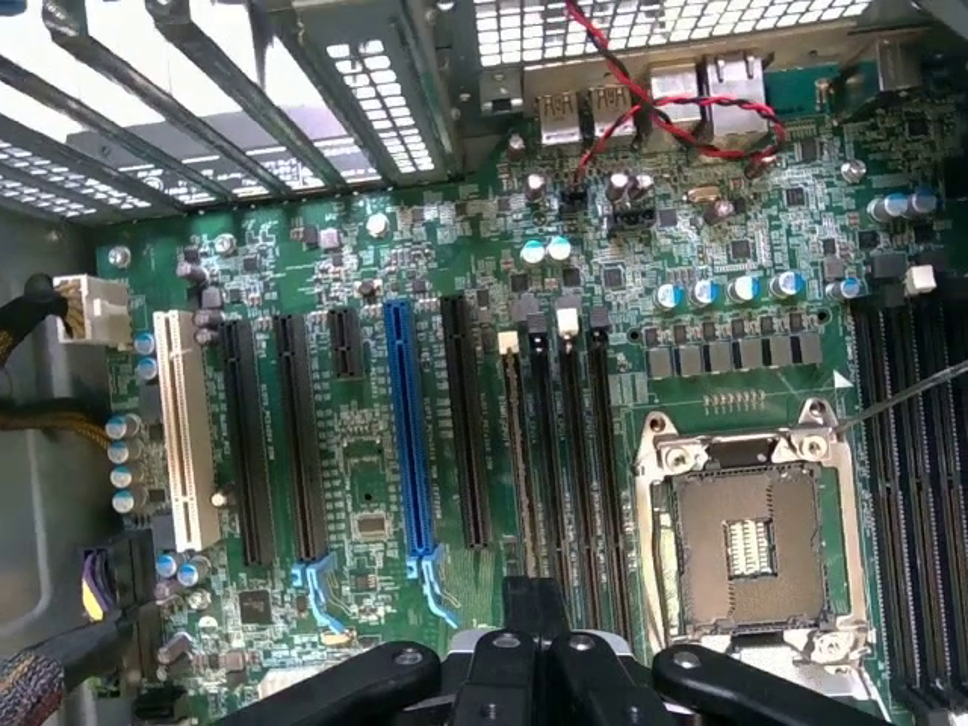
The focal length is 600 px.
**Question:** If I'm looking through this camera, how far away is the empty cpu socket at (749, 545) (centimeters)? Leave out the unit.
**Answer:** 21.1

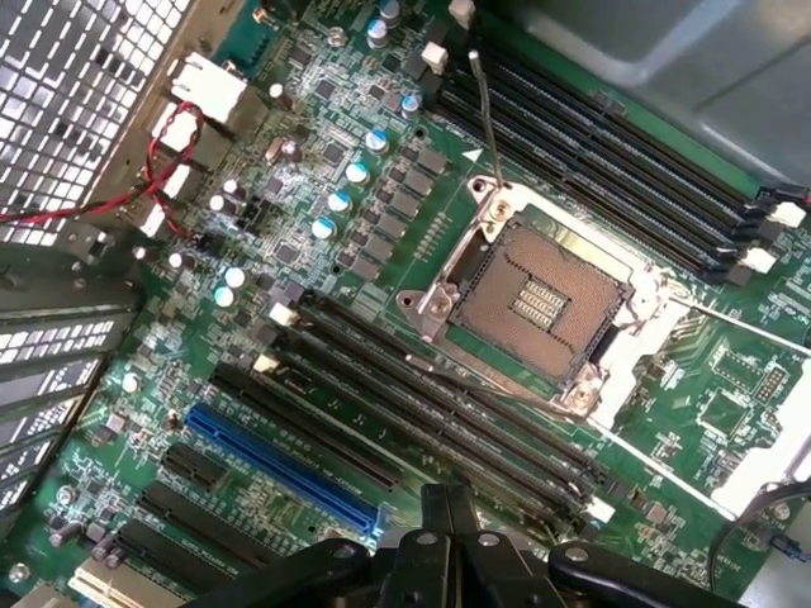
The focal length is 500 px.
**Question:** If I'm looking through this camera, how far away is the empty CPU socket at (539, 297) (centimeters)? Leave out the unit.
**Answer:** 21.0

